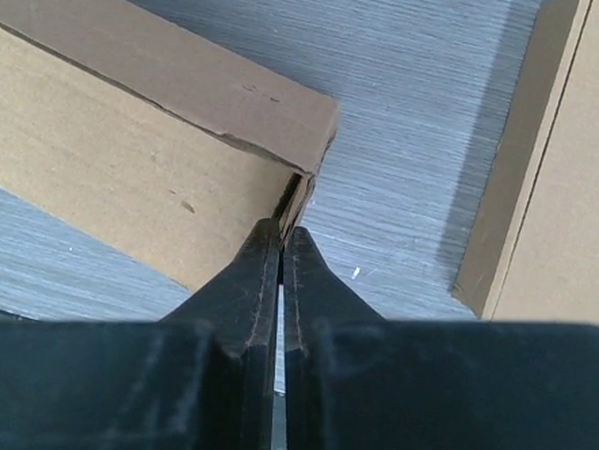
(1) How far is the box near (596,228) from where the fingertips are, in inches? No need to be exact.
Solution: 8 inches
